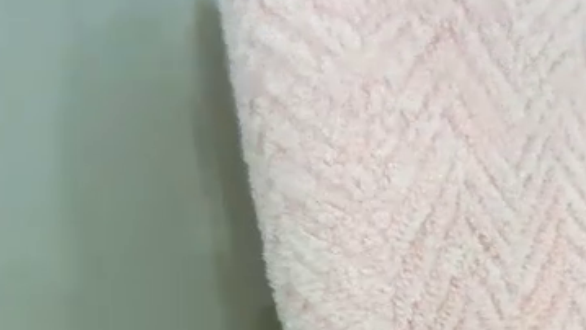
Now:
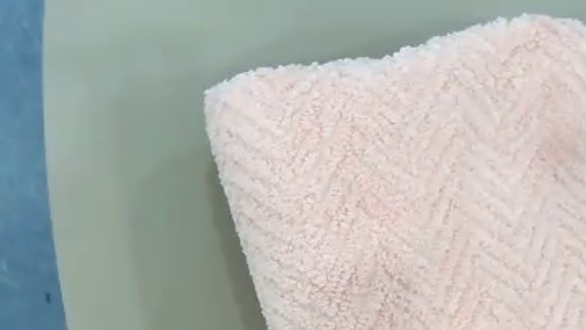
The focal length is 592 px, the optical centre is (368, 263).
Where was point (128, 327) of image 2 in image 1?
[44, 251]
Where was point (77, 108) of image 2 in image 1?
out of view
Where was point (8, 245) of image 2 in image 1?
out of view
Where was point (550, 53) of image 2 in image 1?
out of view
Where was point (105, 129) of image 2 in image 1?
out of view
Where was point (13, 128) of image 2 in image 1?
out of view
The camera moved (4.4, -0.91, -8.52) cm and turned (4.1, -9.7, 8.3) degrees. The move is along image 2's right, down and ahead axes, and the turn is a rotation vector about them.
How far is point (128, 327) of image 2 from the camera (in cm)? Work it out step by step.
Same point in image 1: (44, 251)
Lens distortion: too large to triangulate
Depth ~ 26.7 cm
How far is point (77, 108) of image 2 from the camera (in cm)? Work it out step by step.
Same point in image 1: out of view, so can't triangulate
Depth ~ 27.1 cm
